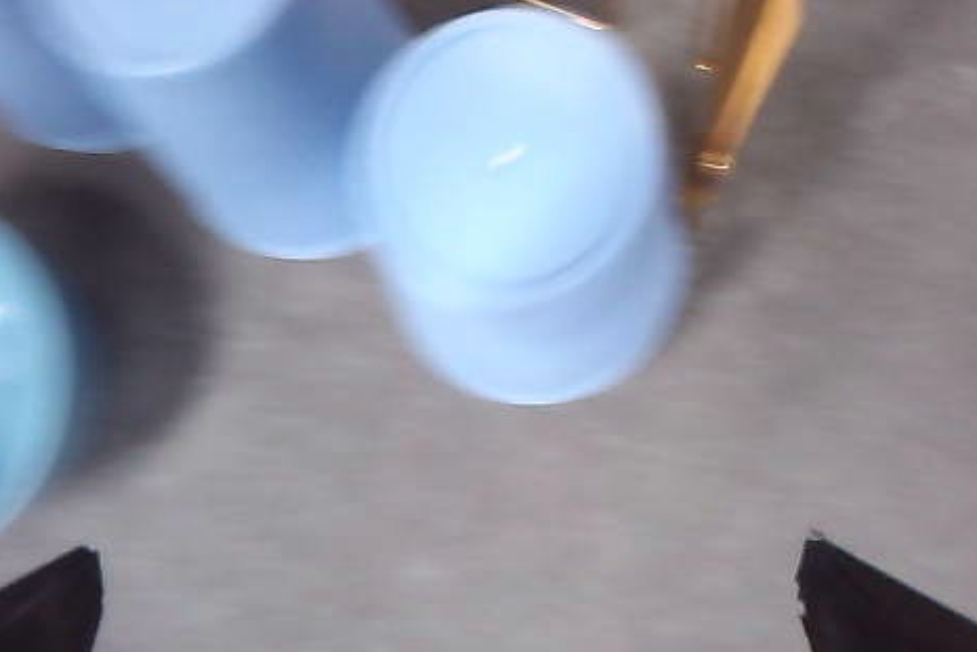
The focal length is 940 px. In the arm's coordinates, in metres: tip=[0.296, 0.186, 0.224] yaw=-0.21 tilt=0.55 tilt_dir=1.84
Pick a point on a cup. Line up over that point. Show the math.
Cup: pixel (509, 160)
Where the gripper would land: (608, 507)
Gap right in the image ~ -0.003 m
Gap up in the image ~ 0.070 m
Image right, in the arm's axes = (cos(yaw), sin(yaw)) = (cos(-0.21), sin(-0.21)) = (0.978, -0.208)
Image up, in the arm's axes = (-sin(yaw), cos(yaw)) = (0.208, 0.978)
Move = gap right * image right + gap up * image up = -0.003 * (0.978, -0.208) + 0.070 * (0.208, 0.978) = (0.012, 0.069) m
New position = tip + move = (0.296, 0.186) + (0.012, 0.069) = (0.308, 0.255) m
Length of the move = sqrt(0.012**2 + 0.069**2) = 0.070 m
Lined up before the move (within 0.02 m)? 0.070 >= 0.02, so no
